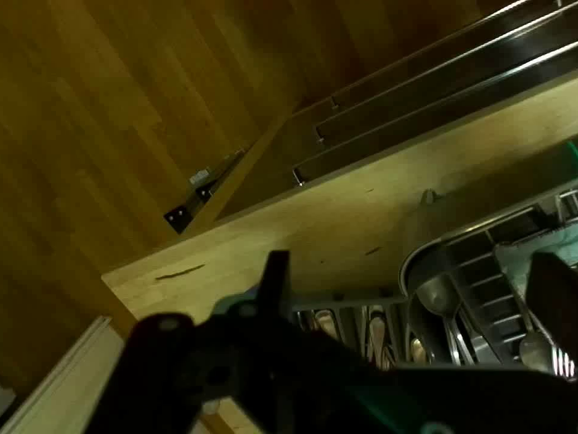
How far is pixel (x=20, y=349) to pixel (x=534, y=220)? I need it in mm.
Going straight from pixel (x=20, y=349) to pixel (x=534, y=220) covers 2621 millimetres.

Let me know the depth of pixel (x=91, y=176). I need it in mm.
The distance between the lens and pixel (x=91, y=176) is 1725 millimetres.

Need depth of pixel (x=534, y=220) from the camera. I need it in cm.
Seen from the camera, pixel (x=534, y=220) lies at a depth of 41.8 centimetres.

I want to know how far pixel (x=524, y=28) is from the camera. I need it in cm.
The depth of pixel (x=524, y=28) is 65.7 centimetres.

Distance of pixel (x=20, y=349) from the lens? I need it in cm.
Looking through the camera, pixel (x=20, y=349) is about 237.3 centimetres away.

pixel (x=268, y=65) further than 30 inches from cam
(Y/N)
Y

